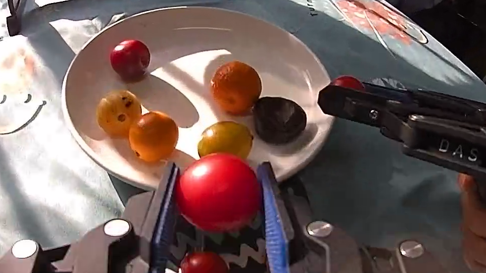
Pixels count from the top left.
<question>Someone behind the camera is looking at the spotted yellow fruit located at [118, 112]. Which way should they turn their head to see the bright red fruit located at [219, 193], right or left?</question>
<answer>Right.</answer>
<question>With x increasing rightward, is the step dx from the image centre to the spotted yellow fruit located at [118, 112] positive?</question>
<answer>No.</answer>
